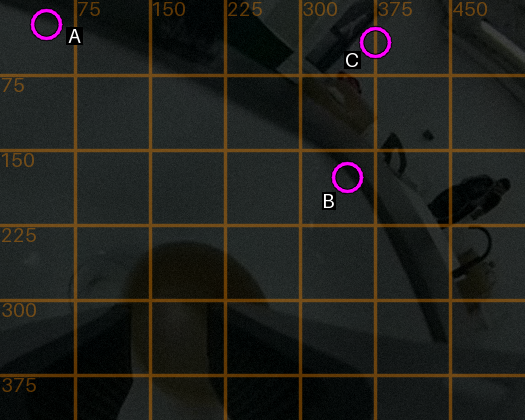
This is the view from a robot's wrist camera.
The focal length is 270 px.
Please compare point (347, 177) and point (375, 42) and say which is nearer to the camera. Point (347, 177)
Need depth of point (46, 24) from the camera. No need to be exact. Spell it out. Ninety-seven millimetres
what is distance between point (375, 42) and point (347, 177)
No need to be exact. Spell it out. Four thousand six hundred ninety-three millimetres
